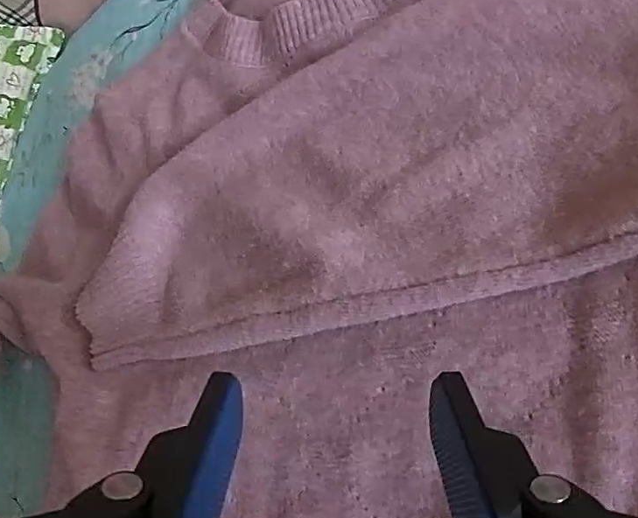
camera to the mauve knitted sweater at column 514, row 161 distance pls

194mm.

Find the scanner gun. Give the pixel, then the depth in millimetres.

No scanner gun in this image.

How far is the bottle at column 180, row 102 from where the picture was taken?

Not in view.

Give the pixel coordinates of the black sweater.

No black sweater visible.

